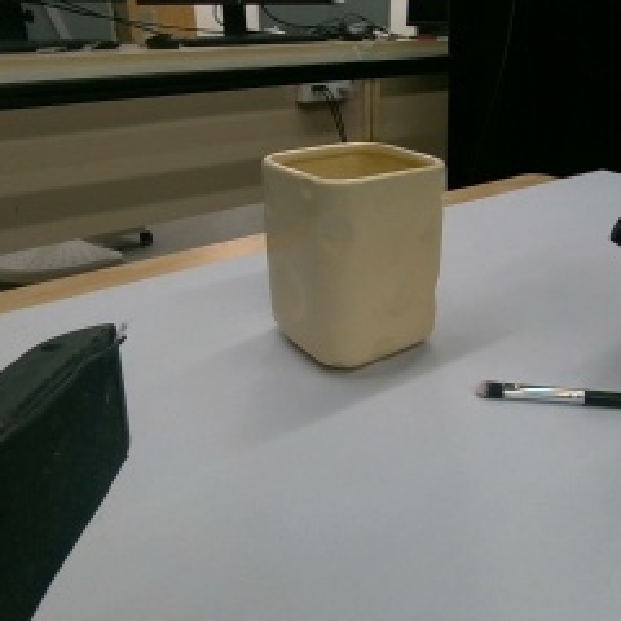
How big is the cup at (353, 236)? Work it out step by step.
True size: about 13.7 cm
Edge pixels: (353, 143), (353, 366)
Apparent size = 366 - 143 = 223 px
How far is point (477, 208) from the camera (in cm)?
59.1
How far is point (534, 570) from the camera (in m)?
0.202
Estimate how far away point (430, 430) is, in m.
0.273
